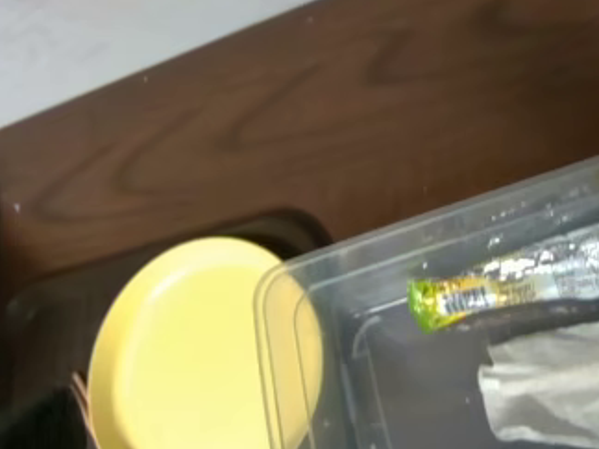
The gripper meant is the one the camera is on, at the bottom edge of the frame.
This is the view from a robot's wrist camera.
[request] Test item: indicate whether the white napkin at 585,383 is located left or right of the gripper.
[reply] Right.
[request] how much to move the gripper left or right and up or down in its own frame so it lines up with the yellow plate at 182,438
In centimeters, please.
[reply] Left 13.4 cm, down 24.1 cm.
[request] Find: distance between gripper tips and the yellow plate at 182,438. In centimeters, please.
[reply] 36.8 cm.
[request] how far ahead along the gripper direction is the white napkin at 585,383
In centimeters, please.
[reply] 18.5 cm.
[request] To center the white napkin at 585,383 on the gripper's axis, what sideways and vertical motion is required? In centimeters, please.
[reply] Right 11.3 cm, down 14.1 cm.
